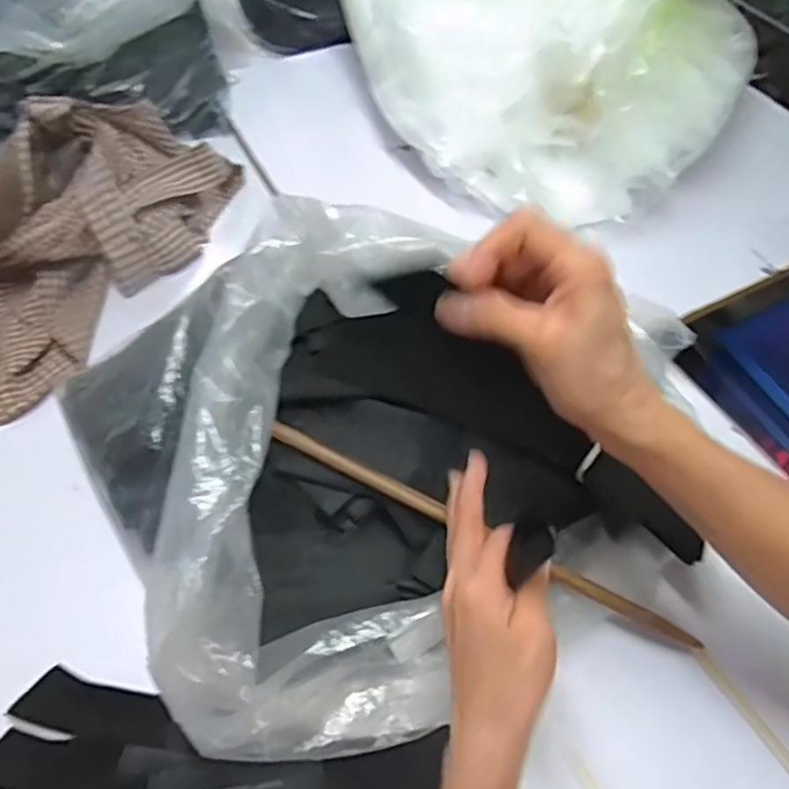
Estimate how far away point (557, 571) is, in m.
0.451
